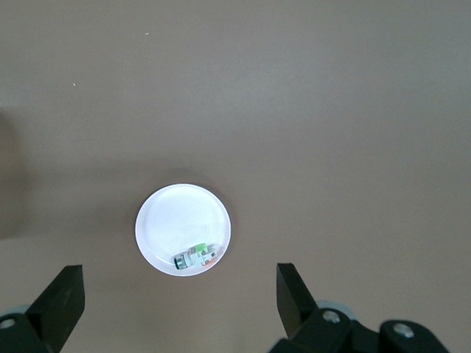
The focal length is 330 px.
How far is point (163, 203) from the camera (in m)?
0.640
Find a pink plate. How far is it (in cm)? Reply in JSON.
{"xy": [174, 217], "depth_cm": 64.3}
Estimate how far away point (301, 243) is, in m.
0.656
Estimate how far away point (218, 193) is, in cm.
64.4
